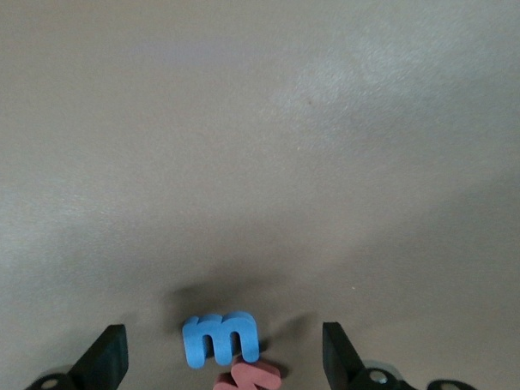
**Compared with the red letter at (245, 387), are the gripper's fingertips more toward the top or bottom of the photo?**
Top.

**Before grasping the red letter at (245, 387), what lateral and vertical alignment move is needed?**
Right 1.0 cm; down 3.1 cm.

